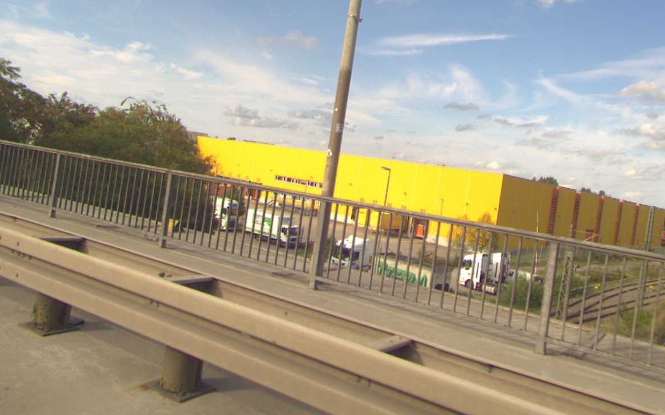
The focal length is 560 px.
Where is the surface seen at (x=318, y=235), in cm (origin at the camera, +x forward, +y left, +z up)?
(629, 13, -29)

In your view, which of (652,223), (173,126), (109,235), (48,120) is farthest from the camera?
(652,223)

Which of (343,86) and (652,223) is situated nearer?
(343,86)

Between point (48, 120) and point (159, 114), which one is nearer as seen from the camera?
point (48, 120)

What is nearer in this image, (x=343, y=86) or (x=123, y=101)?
(x=343, y=86)

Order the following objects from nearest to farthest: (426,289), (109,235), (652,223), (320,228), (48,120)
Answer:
(320,228)
(109,235)
(48,120)
(426,289)
(652,223)

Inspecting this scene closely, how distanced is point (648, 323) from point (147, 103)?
158 feet

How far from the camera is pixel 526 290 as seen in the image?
5231 cm

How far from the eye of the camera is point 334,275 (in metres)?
52.2

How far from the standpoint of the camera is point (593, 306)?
5804cm

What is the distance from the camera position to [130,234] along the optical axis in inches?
327

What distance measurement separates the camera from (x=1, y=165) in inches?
387

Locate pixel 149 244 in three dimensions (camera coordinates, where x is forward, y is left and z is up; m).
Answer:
(7.74, 2.40, -0.46)

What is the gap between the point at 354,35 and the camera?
631cm

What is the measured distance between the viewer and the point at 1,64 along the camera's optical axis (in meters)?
43.0

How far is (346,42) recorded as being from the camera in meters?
6.35

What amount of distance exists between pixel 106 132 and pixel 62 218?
31222 mm

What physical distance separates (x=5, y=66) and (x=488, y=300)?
146ft

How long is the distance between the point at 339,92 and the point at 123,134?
112 feet

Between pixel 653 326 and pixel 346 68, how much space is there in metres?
50.6

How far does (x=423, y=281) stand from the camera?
46.6 meters

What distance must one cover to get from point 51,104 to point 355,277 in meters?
26.0

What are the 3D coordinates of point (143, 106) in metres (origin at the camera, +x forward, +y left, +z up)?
(45.31, 14.76, 7.75)
